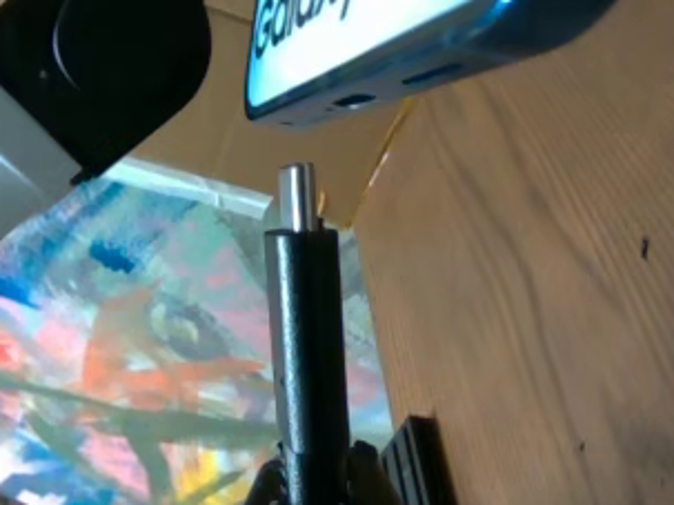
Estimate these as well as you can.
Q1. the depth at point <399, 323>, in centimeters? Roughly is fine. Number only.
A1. 70

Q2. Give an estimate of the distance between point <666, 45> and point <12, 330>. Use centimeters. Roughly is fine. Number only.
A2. 90

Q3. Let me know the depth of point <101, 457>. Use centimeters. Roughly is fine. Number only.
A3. 119

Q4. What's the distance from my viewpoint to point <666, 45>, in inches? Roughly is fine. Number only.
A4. 18

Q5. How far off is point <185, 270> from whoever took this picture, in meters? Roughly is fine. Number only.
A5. 0.96

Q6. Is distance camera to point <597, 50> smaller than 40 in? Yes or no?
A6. Yes

